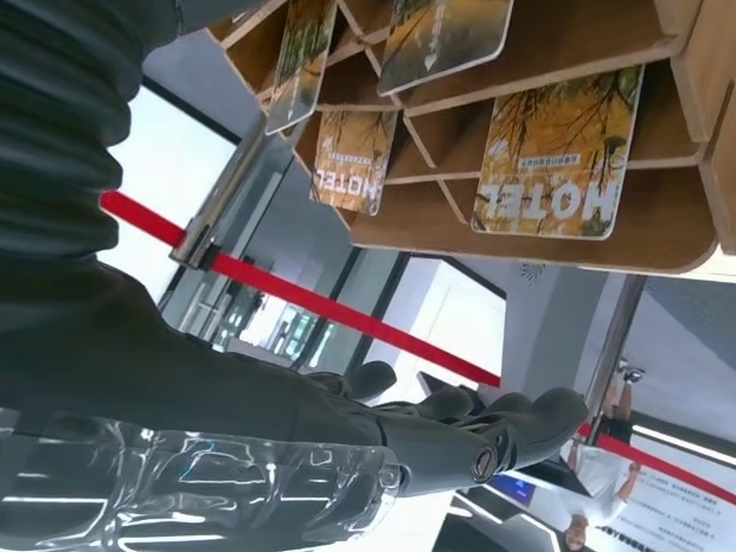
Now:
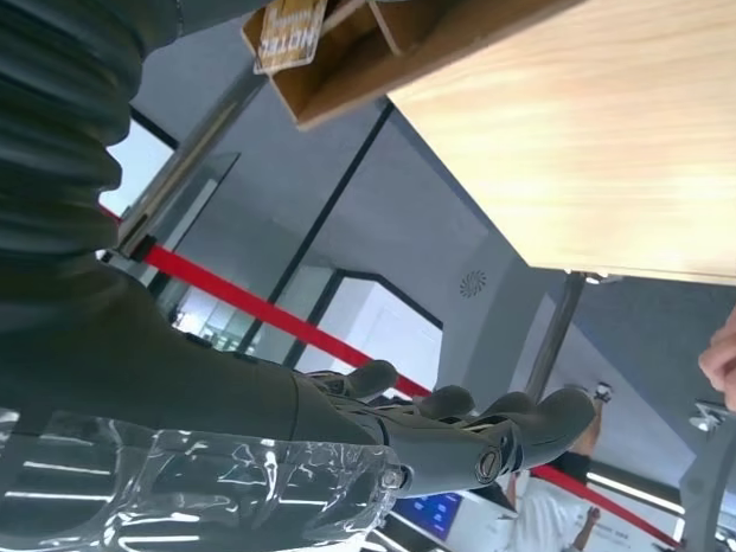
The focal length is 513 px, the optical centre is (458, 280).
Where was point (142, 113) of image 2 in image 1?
[206, 114]
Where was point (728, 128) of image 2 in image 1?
out of view
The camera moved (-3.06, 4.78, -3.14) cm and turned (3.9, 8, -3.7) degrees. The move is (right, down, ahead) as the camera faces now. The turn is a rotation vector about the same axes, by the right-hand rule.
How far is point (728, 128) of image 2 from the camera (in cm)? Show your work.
Same point in image 1: out of view, so can't triangulate
Estimated depth ≈ 31.2 cm
